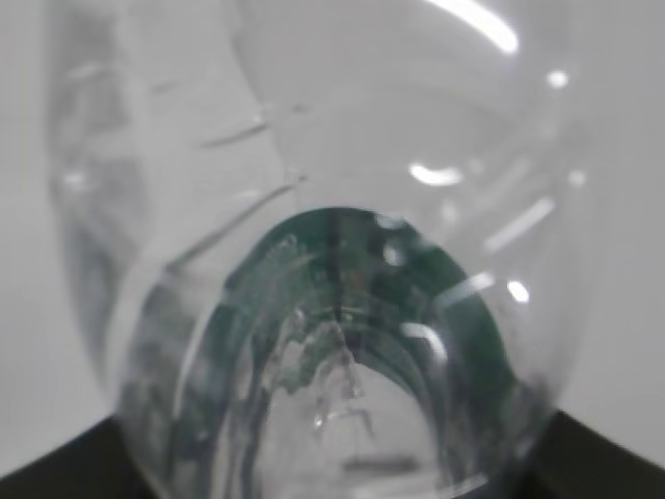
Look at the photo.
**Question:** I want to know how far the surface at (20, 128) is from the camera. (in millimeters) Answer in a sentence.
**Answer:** From the viewpoint of this photo, the surface at (20, 128) is 269 mm away.

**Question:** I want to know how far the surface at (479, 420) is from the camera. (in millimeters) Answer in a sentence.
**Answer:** From the viewpoint of this photo, the surface at (479, 420) is 83 mm away.

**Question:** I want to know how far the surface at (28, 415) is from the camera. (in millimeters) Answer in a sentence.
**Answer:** From the viewpoint of this photo, the surface at (28, 415) is 265 mm away.

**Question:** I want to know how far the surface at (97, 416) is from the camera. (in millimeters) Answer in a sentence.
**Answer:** From the viewpoint of this photo, the surface at (97, 416) is 312 mm away.

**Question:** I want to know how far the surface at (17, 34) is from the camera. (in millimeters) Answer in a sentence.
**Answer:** From the viewpoint of this photo, the surface at (17, 34) is 269 mm away.

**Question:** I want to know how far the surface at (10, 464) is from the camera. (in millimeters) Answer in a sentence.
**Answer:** From the viewpoint of this photo, the surface at (10, 464) is 252 mm away.

